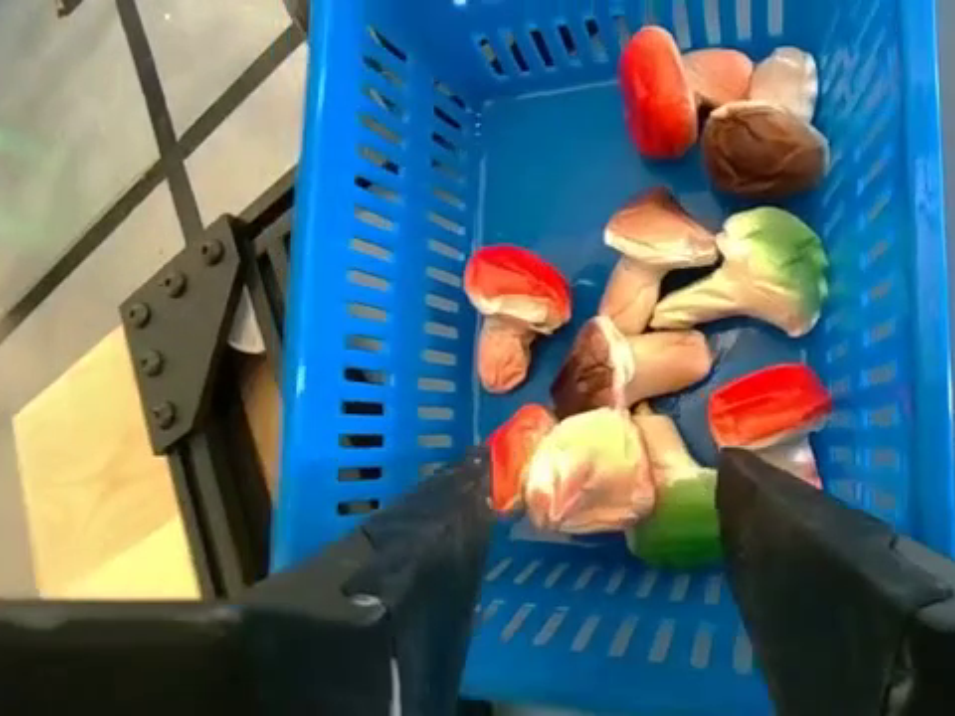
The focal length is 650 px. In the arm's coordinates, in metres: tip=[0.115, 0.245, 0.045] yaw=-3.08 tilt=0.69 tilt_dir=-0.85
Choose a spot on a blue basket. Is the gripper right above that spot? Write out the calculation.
Blue basket: at (468, 152)
Going straight down, the gripper lands at: (659, 477)
Error right in the picture ≈ -0.054 m
Error up in the picture ≈ 0.088 m
Picture right, in the arm's axes = (cos(yaw), sin(yaw)) = (cos(-3.08), sin(-3.08)) = (-0.998, -0.062)
Picture up, in the arm's axes = (-sin(yaw), cos(yaw)) = (0.062, -0.998)
Move = error right × picture right + error up × picture up = -0.054 × (-0.998, -0.062) + 0.088 × (0.062, -0.998) = (0.059, -0.084) m
New position = tip + move = (0.115, 0.245) + (0.059, -0.084) = (0.174, 0.161) m
Length of the move = √(0.059² + (-0.084)²) = 0.103 m
Lined up (within 0.02 m)? 0.103 ≥ 0.02, so no
